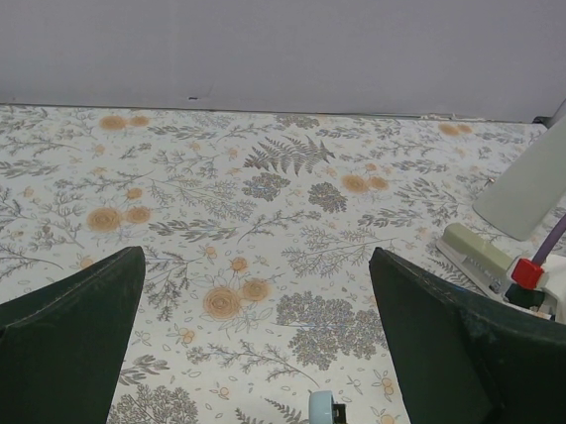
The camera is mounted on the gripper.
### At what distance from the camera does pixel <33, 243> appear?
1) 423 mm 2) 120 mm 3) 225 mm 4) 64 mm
1) 423 mm

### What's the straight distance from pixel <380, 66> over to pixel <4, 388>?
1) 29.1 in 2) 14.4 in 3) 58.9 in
1) 29.1 in

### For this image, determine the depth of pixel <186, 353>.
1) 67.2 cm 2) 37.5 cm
2) 37.5 cm

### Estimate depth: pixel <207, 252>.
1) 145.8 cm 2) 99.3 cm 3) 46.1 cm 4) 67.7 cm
3) 46.1 cm

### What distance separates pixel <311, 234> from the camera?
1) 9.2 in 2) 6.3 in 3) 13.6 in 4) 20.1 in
4) 20.1 in

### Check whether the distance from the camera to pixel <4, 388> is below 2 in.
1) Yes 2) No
2) No

